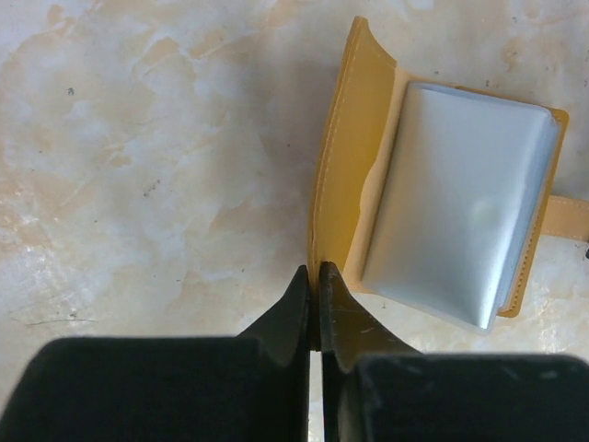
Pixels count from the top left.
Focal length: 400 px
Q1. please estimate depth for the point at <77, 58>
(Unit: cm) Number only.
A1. 15.0

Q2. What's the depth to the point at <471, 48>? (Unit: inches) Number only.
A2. 7.1

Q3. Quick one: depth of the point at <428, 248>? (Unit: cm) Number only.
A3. 17.3

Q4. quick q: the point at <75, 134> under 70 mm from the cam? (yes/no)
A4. no

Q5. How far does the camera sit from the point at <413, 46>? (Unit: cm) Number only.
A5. 17.4

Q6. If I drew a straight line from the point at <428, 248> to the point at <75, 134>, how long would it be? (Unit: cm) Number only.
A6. 15.1

